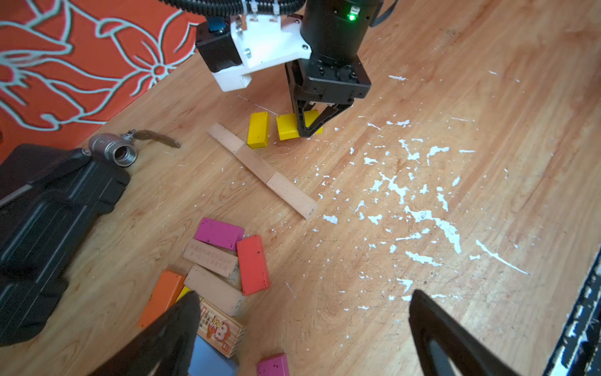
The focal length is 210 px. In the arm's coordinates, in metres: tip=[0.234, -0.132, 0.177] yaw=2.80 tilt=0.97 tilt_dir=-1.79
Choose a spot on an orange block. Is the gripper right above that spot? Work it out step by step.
Orange block: at (251, 255)
Where the gripper would land: (330, 300)
Error right in the image ≈ -0.093 m
Error up in the image ≈ 0.047 m
Image right, in the arm's axes = (cos(yaw), sin(yaw)) = (cos(2.80), sin(2.80)) = (-0.942, 0.335)
Image up, in the arm's axes = (-sin(yaw), cos(yaw)) = (-0.335, -0.942)
Move = error right × image right + error up × image up = -0.093 × (-0.942, 0.335) + 0.047 × (-0.335, -0.942) = (0.072, -0.075) m
New position = tip + move = (0.234, -0.132) + (0.072, -0.075) = (0.306, -0.207) m
Length of the move = √(0.072² + (-0.075)²) = 0.104 m
Lined up (within 0.02 m)? 0.104 ≥ 0.02, so no
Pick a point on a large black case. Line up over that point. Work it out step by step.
Large black case: at (55, 225)
Where the gripper would land: (330, 300)
Error right in the image ≈ -0.364 m
Error up in the image ≈ 0.085 m
Image right, in the arm's axes = (cos(yaw), sin(yaw)) = (cos(2.80), sin(2.80)) = (-0.942, 0.335)
Image up, in the arm's axes = (-sin(yaw), cos(yaw)) = (-0.335, -0.942)
Move = error right × image right + error up × image up = -0.364 × (-0.942, 0.335) + 0.085 × (-0.335, -0.942) = (0.314, -0.202) m
New position = tip + move = (0.234, -0.132) + (0.314, -0.202) = (0.548, -0.334) m
Length of the move = √(0.314² + (-0.202)²) = 0.373 m
Already lined up (within 0.02 m)? 0.373 ≥ 0.02, so no
